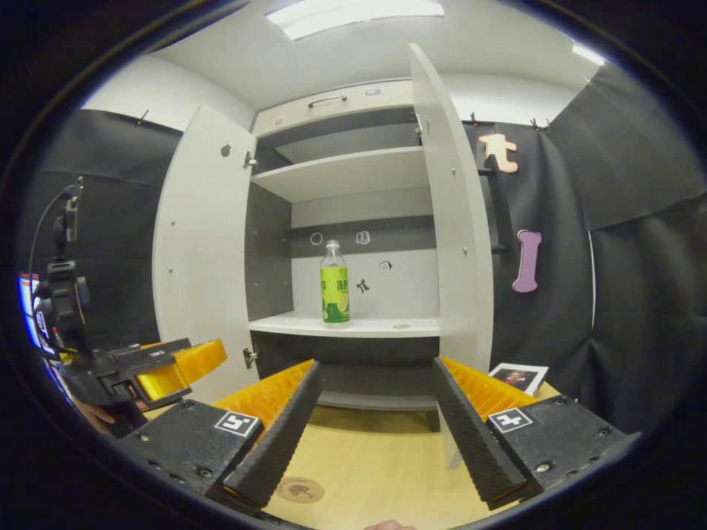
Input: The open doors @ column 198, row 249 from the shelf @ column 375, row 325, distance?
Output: 0.437 m.
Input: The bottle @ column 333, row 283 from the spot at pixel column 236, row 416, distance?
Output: 0.446 m.
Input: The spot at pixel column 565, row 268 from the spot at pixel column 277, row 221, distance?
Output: 1.160 m.
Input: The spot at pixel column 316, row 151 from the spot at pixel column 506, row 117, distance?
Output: 1.049 m.
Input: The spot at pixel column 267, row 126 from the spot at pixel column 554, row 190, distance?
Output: 1.164 m.
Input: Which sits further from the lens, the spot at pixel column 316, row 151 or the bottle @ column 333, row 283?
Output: The spot at pixel column 316, row 151.
